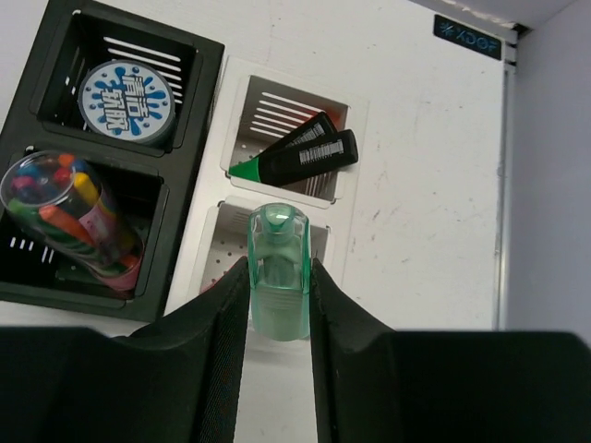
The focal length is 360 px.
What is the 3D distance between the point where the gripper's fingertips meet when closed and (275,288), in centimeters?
0.9

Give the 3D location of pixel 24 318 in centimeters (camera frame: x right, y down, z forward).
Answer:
(-22.7, 7.7, 29.9)

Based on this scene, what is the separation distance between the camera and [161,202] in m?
0.218

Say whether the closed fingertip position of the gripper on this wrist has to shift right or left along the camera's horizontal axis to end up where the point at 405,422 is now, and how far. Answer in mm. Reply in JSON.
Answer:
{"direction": "right", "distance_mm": 16}

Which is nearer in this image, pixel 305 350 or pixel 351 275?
pixel 305 350

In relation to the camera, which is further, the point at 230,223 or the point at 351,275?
the point at 351,275

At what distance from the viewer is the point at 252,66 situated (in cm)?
24.8

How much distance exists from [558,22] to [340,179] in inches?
18.03

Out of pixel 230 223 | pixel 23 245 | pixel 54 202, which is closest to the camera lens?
pixel 54 202

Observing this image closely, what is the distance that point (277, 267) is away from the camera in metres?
0.139

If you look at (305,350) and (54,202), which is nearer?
(54,202)

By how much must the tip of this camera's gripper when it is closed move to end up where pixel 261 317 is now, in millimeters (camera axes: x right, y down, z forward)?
(-10, 27, 23)

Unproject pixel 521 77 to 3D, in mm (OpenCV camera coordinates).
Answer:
(325, -217, 516)

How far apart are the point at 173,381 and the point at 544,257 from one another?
0.492 metres

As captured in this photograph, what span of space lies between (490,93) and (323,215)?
0.367 metres

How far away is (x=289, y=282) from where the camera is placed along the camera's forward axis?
149mm

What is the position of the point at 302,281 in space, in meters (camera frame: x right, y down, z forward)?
(0.003, 0.022, 0.150)

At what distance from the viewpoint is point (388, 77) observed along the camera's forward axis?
431 mm

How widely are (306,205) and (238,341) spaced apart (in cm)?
14.4

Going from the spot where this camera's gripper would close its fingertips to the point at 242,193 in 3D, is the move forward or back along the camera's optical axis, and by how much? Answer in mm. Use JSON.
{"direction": "forward", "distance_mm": 83}

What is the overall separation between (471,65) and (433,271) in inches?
10.96

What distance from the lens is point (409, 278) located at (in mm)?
399

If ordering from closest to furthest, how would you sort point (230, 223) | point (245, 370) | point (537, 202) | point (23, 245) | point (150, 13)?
point (23, 245) < point (230, 223) < point (245, 370) < point (150, 13) < point (537, 202)

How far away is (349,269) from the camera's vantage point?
0.382 meters

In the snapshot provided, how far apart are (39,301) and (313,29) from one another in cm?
38.2

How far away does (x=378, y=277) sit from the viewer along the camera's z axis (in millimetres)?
390

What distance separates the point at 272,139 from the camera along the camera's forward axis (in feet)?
1.103
